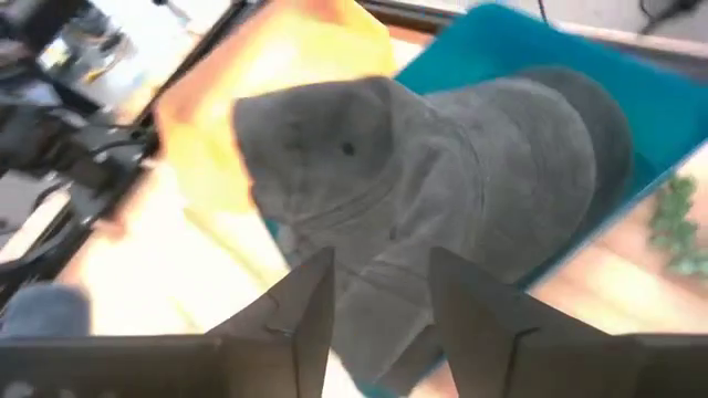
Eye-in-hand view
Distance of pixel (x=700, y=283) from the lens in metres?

The photo places pixel (x=700, y=283) at a depth of 0.215 m.

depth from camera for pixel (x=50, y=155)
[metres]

Pixel (x=50, y=155) sits 0.438 m from the camera.

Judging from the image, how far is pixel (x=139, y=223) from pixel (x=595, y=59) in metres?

The distance of pixel (x=139, y=223) from pixel (x=595, y=59) is about 0.518 m.

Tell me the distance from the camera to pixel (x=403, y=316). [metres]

The camera depth at pixel (x=403, y=316) is 0.159 m.

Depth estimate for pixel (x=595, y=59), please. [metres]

Along the camera's viewing axis, pixel (x=595, y=59) is 0.239 m out.

